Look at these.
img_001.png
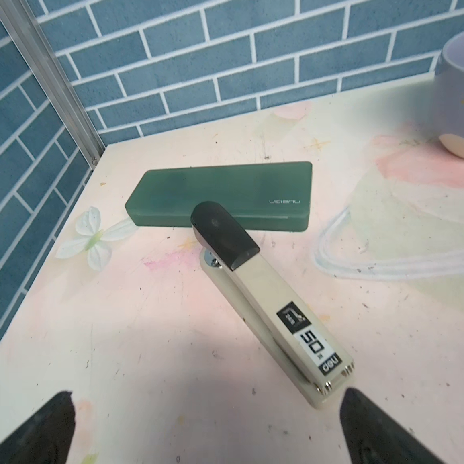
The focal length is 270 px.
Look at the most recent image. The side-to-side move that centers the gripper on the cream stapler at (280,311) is 0.048 m to the right.
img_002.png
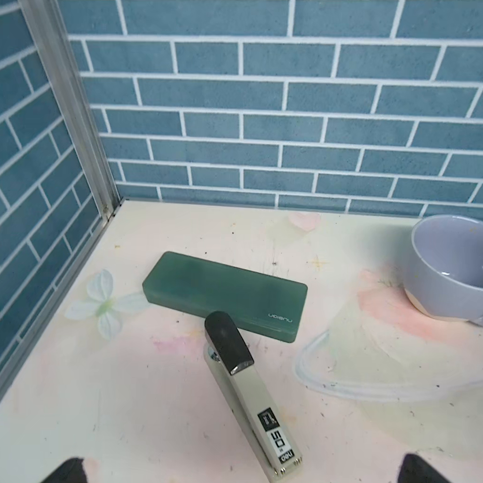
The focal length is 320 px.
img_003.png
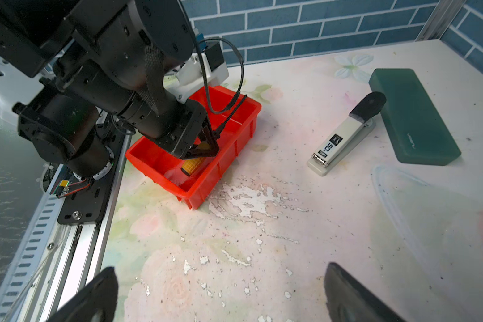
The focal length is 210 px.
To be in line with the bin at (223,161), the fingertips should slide 0.015 m to the right.
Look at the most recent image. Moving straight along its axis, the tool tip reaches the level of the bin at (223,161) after 0.231 m.
